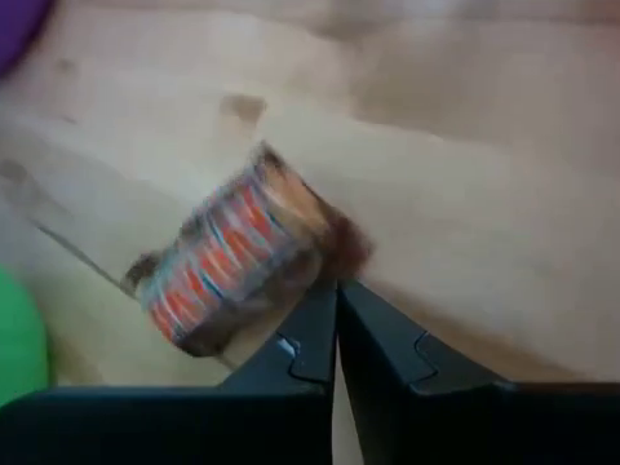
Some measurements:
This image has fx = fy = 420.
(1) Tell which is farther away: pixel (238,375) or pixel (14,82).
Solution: pixel (14,82)
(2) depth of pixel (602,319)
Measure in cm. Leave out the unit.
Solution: 9.1
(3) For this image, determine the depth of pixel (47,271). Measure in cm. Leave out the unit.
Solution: 20.0
